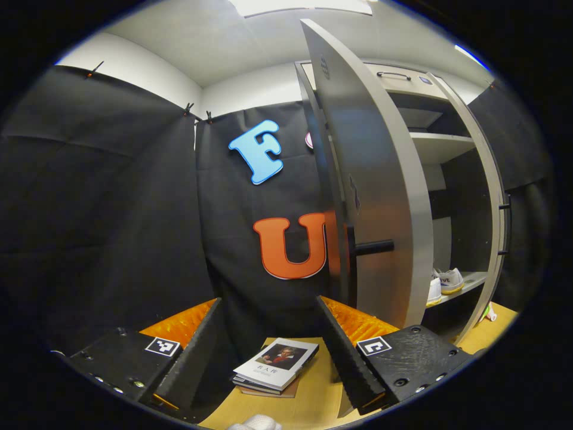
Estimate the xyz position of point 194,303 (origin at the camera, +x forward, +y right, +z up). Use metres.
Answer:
(0.660, -0.382, -0.424)

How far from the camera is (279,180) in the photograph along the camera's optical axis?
844 millimetres

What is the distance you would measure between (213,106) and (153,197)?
3.882 ft

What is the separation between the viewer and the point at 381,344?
0.058 meters

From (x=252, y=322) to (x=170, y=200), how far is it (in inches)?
29.37

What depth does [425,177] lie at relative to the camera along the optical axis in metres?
0.551

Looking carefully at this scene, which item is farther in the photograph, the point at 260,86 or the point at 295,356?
the point at 260,86

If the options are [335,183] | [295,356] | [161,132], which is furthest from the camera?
[161,132]

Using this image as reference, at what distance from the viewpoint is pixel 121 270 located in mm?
427

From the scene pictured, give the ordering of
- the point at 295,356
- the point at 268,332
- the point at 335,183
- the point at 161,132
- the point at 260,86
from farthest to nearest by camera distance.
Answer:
1. the point at 260,86
2. the point at 268,332
3. the point at 161,132
4. the point at 295,356
5. the point at 335,183

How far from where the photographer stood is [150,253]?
0.549 metres

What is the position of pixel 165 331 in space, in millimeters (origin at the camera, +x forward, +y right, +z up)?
(72, -67, -75)

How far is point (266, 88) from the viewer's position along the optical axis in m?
1.230

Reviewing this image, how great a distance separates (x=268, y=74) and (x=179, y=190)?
56.26 inches

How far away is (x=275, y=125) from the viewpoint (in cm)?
84.6

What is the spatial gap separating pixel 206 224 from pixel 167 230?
21.0 centimetres

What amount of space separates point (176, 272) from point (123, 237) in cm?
26.8

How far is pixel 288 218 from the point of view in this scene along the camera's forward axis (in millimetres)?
824

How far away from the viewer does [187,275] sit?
67.2 centimetres

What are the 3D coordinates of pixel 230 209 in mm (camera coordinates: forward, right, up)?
(830, -253, 30)

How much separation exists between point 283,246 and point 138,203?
62.0 cm

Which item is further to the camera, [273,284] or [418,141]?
[273,284]

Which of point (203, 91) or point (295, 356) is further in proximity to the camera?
point (203, 91)
